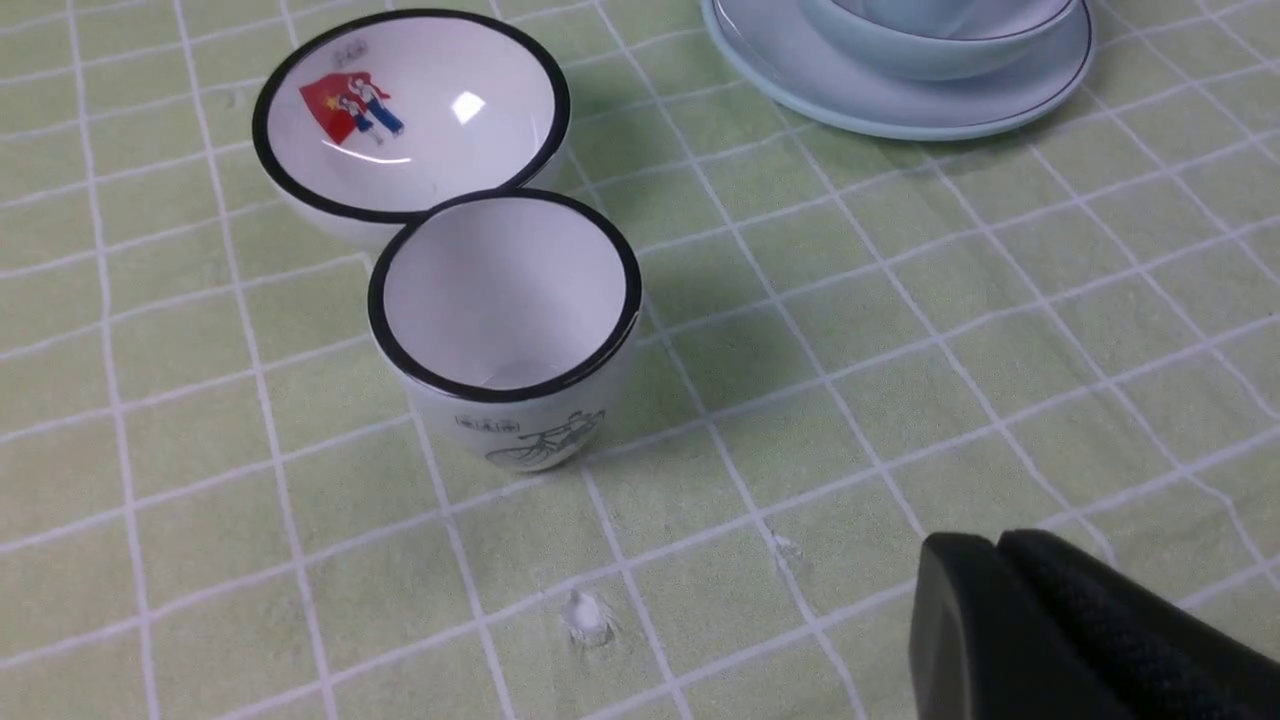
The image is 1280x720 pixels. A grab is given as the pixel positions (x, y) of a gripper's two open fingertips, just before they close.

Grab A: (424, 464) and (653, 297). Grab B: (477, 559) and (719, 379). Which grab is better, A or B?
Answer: A

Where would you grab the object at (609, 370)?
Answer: [[373, 388], [658, 341]]

